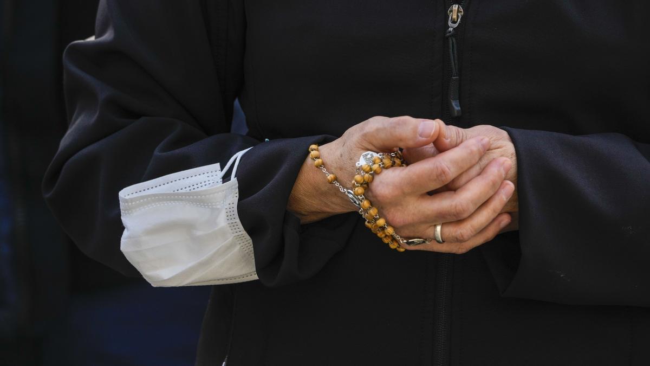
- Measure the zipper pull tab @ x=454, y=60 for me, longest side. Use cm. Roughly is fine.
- approx. 8 cm
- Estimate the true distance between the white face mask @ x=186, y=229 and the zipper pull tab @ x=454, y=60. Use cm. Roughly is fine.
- approx. 24 cm
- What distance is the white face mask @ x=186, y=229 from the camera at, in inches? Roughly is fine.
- approx. 30 in
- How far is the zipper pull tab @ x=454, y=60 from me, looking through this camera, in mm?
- approx. 749 mm
